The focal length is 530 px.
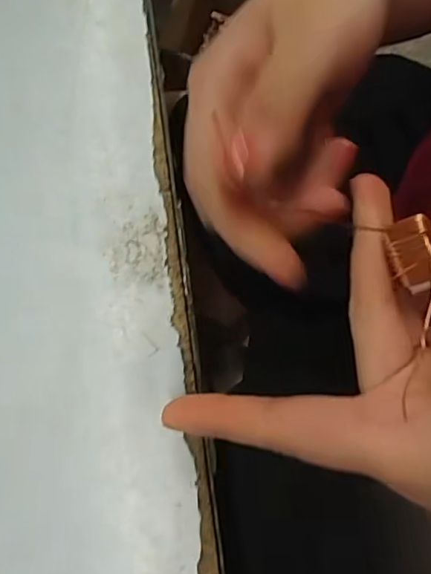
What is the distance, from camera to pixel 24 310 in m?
0.218

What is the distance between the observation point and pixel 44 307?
8.62 inches

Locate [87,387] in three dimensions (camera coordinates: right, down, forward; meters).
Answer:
(-0.053, 0.039, 0.218)

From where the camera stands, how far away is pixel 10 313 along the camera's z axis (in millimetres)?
217

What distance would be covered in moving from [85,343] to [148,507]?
0.219 feet

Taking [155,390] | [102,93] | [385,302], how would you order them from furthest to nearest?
[102,93] > [155,390] > [385,302]

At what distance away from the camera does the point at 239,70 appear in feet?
0.561

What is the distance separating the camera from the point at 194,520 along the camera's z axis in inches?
8.16

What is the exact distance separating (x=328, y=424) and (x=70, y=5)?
0.233 meters

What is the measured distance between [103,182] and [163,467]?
0.122 m

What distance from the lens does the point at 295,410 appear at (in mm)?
168

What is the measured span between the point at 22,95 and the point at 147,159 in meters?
0.071

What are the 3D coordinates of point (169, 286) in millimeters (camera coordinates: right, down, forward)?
(-20, -2, 226)

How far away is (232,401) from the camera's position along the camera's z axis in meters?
0.177

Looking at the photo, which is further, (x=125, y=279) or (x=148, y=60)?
(x=148, y=60)

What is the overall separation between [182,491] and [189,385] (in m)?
0.039

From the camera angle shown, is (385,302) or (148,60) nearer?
(385,302)

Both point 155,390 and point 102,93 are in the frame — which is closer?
point 155,390

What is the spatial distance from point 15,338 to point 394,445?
0.483ft

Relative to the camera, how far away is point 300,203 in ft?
0.584

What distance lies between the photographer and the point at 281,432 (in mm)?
165

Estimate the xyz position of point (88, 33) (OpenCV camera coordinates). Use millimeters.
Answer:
(-65, -129, 252)

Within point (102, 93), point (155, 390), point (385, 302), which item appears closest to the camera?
point (385, 302)
